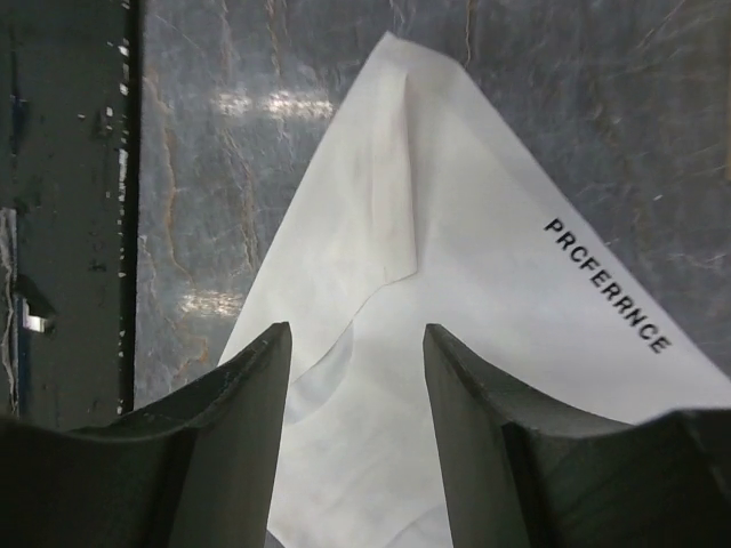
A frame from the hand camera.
Q1. Point <384, 236> farther than point <605, 426> by? Roughly is fine. Spell it out.
A1. six inches

Q2. Point <139, 207> farther than point <242, 385> by? Roughly is fine. Spell it out.
A2. five inches

Q3. Estimate, in the real 3D scene, the distance from point <384, 236> to point <605, 426>. Roughly is fine. Spell it out.
A3. six inches

Q4. How far is point <21, 277> from me, looking through this camera? Roughly is fine. Spell it out.
A4. ten inches

Q5. What's the spatial distance between point <242, 385> and point <21, 277>? Roughly is fine. Spell it out.
A5. nine inches

Q6. Does the gap between the lens and point <532, 333> exceed 6 inches?
A6. yes

Q7. Let me know the depth of point <97, 284>. Roughly is fine. Spell it out.
A7. nine inches

